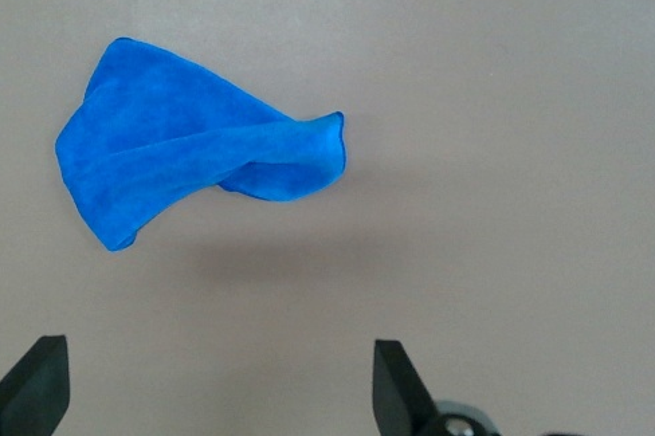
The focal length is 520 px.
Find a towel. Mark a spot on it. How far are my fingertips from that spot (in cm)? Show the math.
Where the fingertips would meet: pixel (225, 350), depth ≈ 16.4 cm
Towel: pixel (159, 132), depth ≈ 53.5 cm
Forward = object depth - fingertip depth = 53.5 - 16.4 = 37.1 cm
Right of the fingertips ≈ -9.3 cm
Down from the fingertips ≈ -9.0 cm
Straight-line distance = sqrt(forward^2 + right^2 + down^2) = sqrt(37.1^2 + (-9.3)^2 + (-9.0)^2) = 39.3 cm
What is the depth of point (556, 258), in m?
0.564
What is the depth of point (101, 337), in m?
0.569
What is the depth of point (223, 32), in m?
0.525
